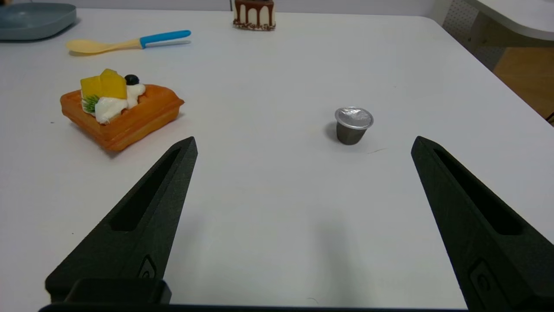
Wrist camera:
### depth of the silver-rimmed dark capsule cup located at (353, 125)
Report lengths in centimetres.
Approx. 26.9 centimetres

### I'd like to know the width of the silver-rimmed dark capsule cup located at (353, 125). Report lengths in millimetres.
Approx. 35 millimetres

